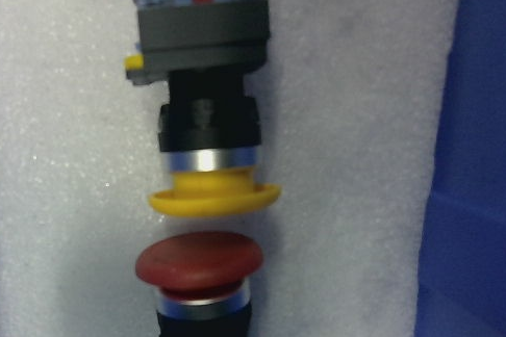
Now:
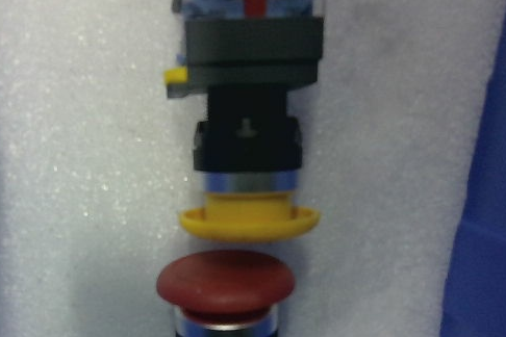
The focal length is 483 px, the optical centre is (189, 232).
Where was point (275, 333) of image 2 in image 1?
[248, 305]
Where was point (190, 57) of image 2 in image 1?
[144, 44]
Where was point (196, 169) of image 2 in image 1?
[161, 150]
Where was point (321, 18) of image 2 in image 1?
[265, 0]
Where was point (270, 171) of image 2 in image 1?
[227, 148]
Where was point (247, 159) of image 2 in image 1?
[205, 138]
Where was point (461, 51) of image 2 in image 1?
[419, 26]
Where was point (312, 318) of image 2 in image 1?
[290, 293]
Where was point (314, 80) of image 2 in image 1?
[265, 59]
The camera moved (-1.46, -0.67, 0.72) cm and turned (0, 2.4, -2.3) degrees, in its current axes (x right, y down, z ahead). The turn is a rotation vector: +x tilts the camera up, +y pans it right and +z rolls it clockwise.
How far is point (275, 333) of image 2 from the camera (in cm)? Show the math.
Same point in image 1: (248, 305)
Lens distortion: small
With the camera's turn undone = (248, 305) rotated by (0, -2.4, 2.3) degrees = (225, 307)
Shift in x = 225 - 275 = -50 px
Pixels from centre = 225 - 189 = 36 px
Depth = (focal length * move right - pixels from centre * move ahead) / shift = (483 * (-1.46) - 36 * 0.72) / (-50) = (-705.18 - 25.92) / (-50) = -731.1 / (-50) = 14.6 cm
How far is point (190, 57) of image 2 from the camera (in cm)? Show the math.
Same point in image 1: (144, 44)
Lens distortion: small
With the camera's turn undone = (144, 44) rotated by (0, -2.4, 2.3) degrees = (131, 41)
Shift in x = 131 - 190 = -59 px
Pixels from centre = 131 - 189 = -58 px
Depth = (focal length * move right - pixels from centre * move ahead) / shift = (483 * (-1.46) - (-58) * 0.72) / (-59) = (-705.18 - (-41.76)) / (-59) = -663.42 / (-59) = 11.2 cm
